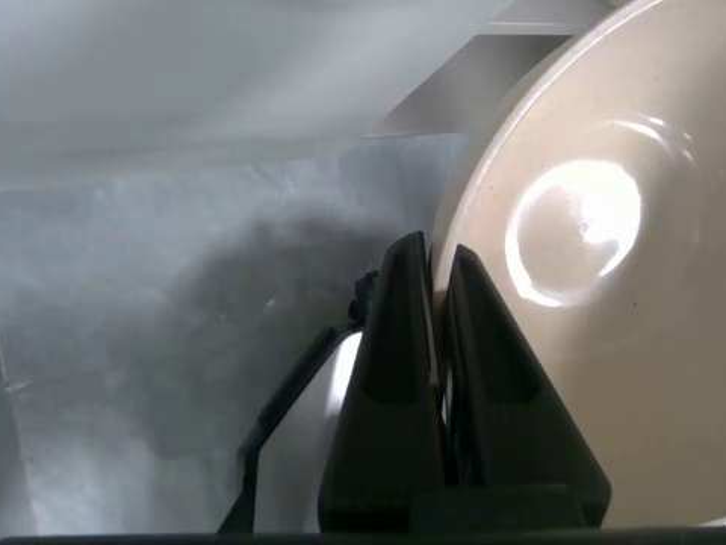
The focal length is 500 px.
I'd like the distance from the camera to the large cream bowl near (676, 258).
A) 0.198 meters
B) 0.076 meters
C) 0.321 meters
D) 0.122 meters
A
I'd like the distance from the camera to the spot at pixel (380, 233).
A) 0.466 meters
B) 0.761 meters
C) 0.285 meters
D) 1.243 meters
B
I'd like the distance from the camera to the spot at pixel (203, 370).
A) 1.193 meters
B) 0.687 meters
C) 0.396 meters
B
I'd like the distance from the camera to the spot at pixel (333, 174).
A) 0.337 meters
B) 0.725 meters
B
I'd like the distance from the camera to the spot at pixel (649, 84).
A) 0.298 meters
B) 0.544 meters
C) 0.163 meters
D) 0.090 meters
C
